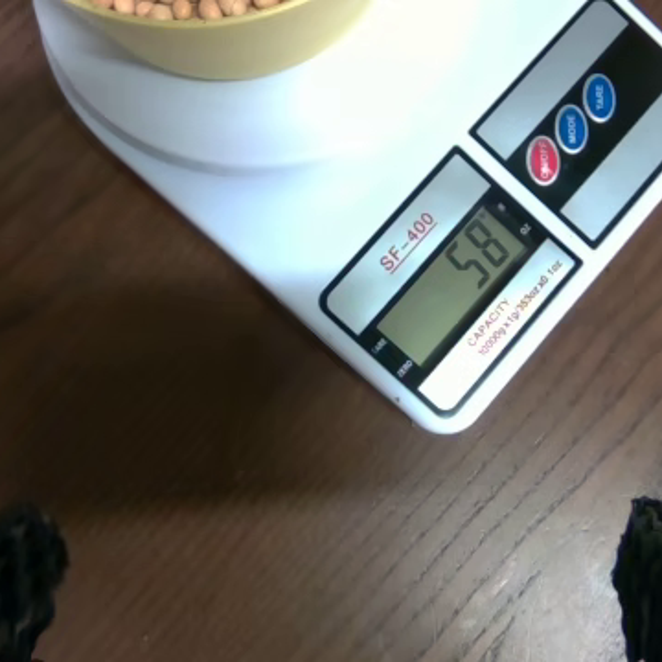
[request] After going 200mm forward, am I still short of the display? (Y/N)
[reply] N
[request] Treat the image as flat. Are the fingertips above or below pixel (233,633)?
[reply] above
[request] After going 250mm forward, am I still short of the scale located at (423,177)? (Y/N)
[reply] N
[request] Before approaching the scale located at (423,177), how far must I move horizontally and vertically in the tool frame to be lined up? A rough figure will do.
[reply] right 25mm, up 33mm
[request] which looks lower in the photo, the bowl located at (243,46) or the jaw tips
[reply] the jaw tips
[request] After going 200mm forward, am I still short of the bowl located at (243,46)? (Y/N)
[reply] N
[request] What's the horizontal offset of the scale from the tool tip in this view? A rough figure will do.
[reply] right 25mm
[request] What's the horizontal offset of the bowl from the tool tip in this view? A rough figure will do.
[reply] left 24mm
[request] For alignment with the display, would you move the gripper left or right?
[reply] right
